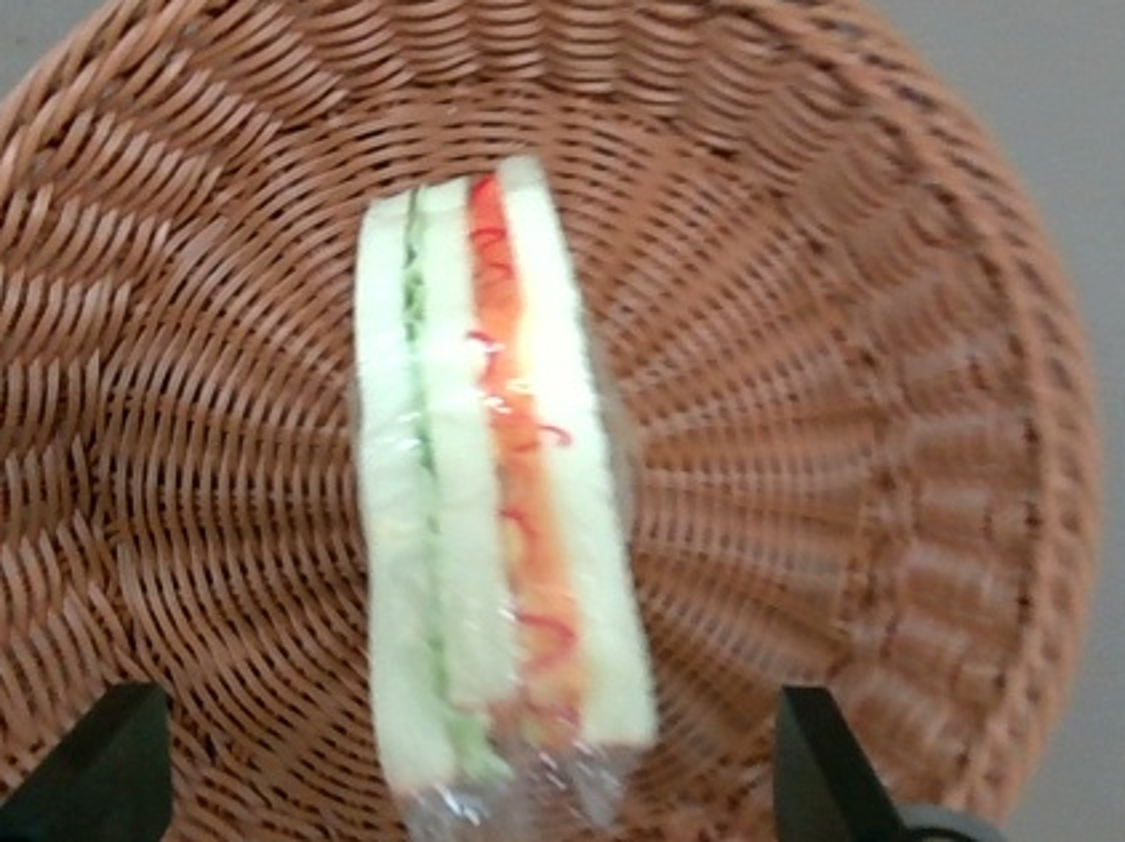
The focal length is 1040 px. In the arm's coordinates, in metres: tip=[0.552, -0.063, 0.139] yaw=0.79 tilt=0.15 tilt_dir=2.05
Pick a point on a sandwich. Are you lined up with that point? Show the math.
Sandwich: pixel (491, 520)
Going straight down, the gripper lands at: (481, 679)
Gap right in the image ≈ 0.002 m
Gap up in the image ≈ 0.026 m
Image right, in the arm's axes = (cos(yaw), sin(yaw)) = (cos(0.79), sin(0.79)) = (0.704, 0.710)
Image up, in the arm's axes = (-sin(yaw), cos(yaw)) = (-0.710, 0.704)
Move = gap right × image right + gap up × image up = 0.002 × (0.704, 0.710) + 0.026 × (-0.710, 0.704) = (-0.017, 0.020) m
Target = tip + move = (0.552, -0.063) + (-0.017, 0.020) = (0.535, -0.043) m
Length of the move = √((-0.017)² + 0.020²) = 0.026 m
Lined up (within 0.02 m)? 0.026 ≥ 0.02, so no
